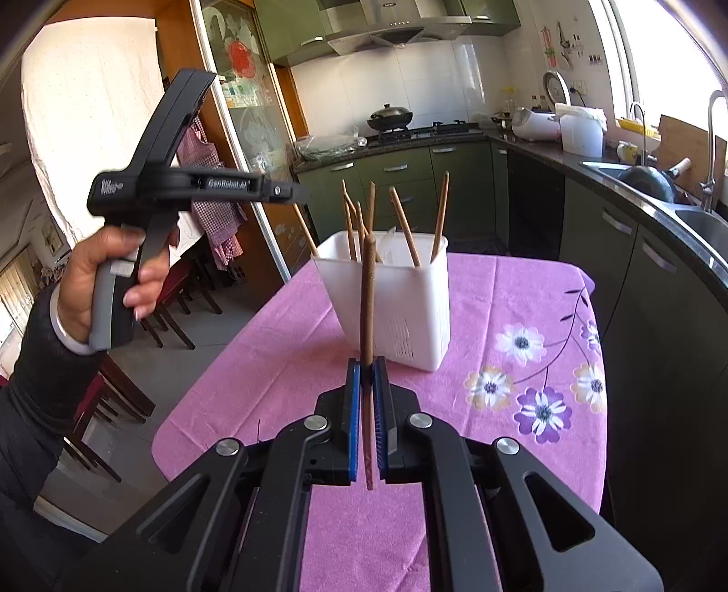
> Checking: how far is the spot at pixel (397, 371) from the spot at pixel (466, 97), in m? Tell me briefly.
Around 2.3 m.
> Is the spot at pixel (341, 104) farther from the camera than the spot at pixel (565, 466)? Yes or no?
Yes
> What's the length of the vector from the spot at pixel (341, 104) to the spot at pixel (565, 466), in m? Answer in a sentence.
My estimate is 2.4 m.
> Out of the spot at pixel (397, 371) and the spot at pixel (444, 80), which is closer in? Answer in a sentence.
The spot at pixel (397, 371) is closer.
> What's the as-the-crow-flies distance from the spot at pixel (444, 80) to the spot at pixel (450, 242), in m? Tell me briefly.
About 1.3 m, straight-line.
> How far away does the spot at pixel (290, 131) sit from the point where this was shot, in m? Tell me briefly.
Roughly 1.7 m.
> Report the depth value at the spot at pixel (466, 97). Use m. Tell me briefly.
1.6 m.
